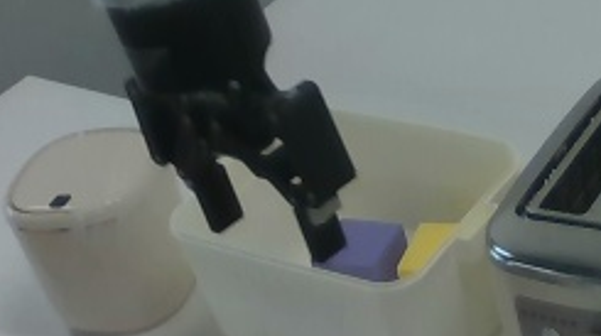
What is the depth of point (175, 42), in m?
0.740
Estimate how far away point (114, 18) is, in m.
0.755
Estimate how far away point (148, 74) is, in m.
0.757
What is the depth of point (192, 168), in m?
0.836
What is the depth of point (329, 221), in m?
0.786
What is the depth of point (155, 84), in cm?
75.8
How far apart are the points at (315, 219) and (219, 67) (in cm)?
9.7
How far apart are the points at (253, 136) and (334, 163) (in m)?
0.045
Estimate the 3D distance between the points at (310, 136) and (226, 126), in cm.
5.0
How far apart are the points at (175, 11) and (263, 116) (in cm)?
7.1
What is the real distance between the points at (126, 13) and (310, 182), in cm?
12.7
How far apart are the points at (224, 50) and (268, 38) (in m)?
0.034
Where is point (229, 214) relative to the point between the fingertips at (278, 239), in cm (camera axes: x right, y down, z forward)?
-3.1, -1.3, 2.9
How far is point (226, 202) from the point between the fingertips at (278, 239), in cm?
4.6
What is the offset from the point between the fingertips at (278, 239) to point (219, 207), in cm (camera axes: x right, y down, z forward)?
-3.6, -1.7, 2.3
